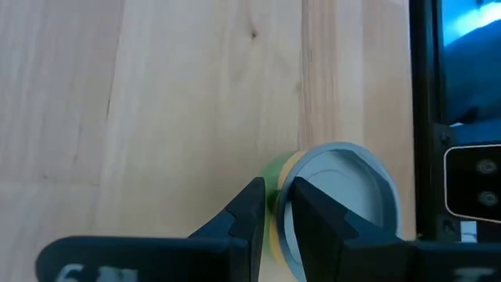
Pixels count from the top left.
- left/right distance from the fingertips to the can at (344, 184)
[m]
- 0.04 meters right.
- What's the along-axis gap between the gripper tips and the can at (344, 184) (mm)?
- Around 14 millimeters.
